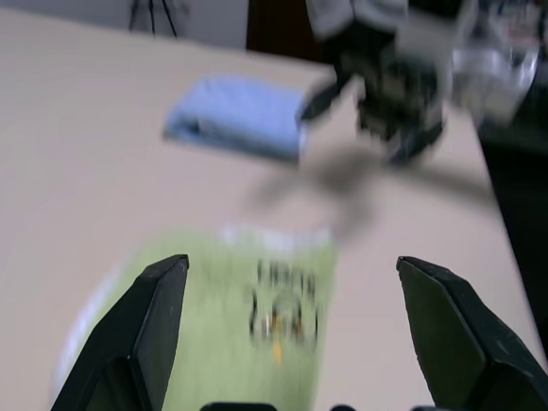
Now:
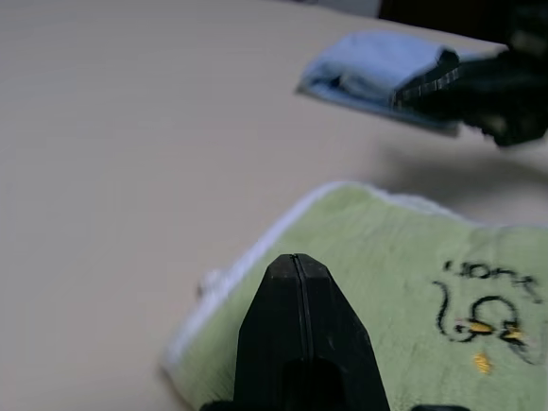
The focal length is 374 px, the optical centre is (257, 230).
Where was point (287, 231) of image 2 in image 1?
hidden
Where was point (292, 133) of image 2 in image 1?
[160, 184]
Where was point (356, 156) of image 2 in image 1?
[216, 197]
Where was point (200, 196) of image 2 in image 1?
[82, 260]
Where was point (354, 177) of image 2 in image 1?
[215, 218]
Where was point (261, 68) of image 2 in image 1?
[127, 120]
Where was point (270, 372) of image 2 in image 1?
on the gripper
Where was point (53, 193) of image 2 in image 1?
out of view
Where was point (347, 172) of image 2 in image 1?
[208, 214]
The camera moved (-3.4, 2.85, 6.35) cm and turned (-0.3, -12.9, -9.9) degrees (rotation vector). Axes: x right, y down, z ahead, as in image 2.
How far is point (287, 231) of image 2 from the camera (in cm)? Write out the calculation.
Match in image 1: hidden, so can't triangulate
Depth by eye: about 21.3 cm
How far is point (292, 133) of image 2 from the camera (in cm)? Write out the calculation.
Match in image 1: (160, 184)
Lens distortion: small
With the camera's turn undone = (160, 184) rotated by (0.3, 12.9, 9.9) degrees = (255, 175)
Disparity in y = 175 - 133 = 42 px
Pixels from centre = 175 - 230 = -55 px
Depth = (focal length * move down - pixels from centre * move ahead) / disparity = (374 * 2.85 - (-55) * 6.35) / 42 = (1065.9 - (-349.25)) / 42 = 1415.15 / 42 = 33.7 cm
